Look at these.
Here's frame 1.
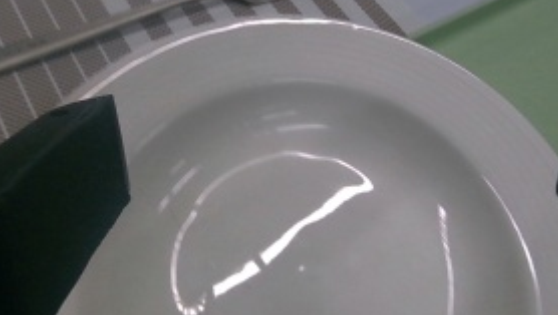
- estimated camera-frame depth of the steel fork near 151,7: 0.229 m.
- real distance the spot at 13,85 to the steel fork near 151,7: 0.074 m.
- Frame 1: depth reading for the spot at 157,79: 0.173 m.
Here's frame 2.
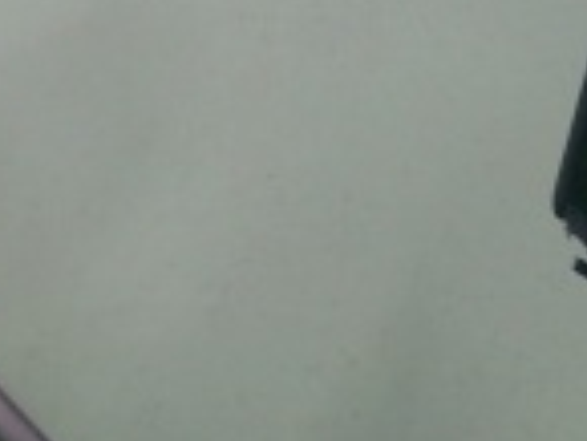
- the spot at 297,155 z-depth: 0.177 m.
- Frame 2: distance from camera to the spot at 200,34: 0.175 m.
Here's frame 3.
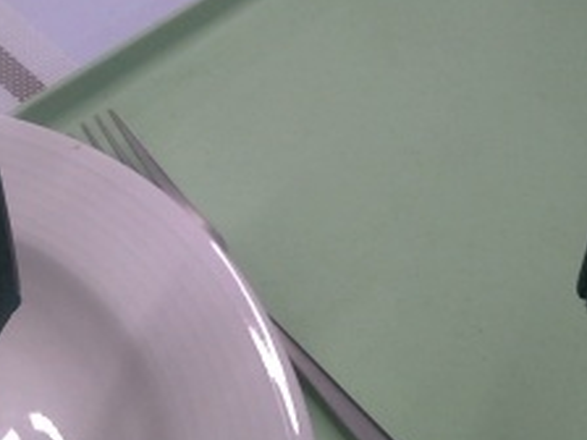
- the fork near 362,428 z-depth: 0.161 m.
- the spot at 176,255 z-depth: 0.147 m.
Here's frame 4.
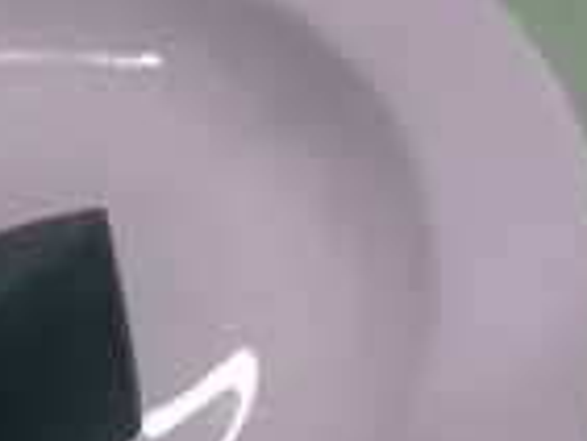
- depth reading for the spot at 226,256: 0.178 m.
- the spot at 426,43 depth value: 0.180 m.
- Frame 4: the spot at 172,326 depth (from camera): 0.170 m.
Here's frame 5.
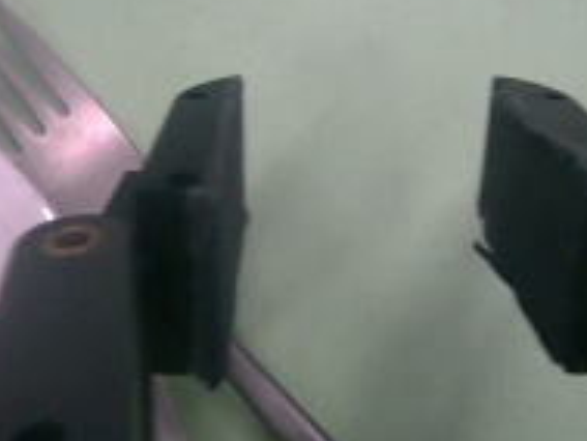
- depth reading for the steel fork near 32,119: 0.129 m.
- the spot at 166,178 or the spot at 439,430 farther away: The spot at 439,430.
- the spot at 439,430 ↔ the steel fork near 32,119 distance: 0.097 m.
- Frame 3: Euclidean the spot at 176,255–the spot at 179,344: 0.023 m.
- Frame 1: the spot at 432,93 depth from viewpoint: 0.184 m.
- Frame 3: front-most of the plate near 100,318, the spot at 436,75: The plate near 100,318.
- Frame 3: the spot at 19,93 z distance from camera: 0.204 m.
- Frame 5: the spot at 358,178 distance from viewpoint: 0.132 m.
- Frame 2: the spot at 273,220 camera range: 0.171 m.
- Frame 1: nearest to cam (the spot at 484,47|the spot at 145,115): The spot at 145,115.
